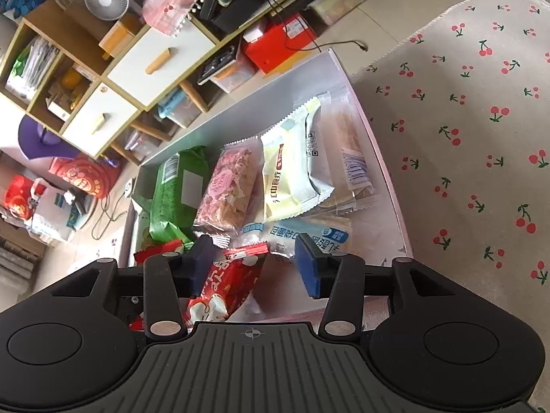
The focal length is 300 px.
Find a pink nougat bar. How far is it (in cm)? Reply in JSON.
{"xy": [226, 189], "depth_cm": 23.5}
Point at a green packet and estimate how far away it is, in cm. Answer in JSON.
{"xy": [173, 197], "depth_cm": 25.8}
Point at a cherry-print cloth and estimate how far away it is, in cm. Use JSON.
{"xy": [472, 133], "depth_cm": 16.0}
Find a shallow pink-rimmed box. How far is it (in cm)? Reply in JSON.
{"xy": [370, 133], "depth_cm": 16.3}
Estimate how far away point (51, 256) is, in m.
1.751
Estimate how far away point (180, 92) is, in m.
1.087
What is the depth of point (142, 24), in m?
0.899
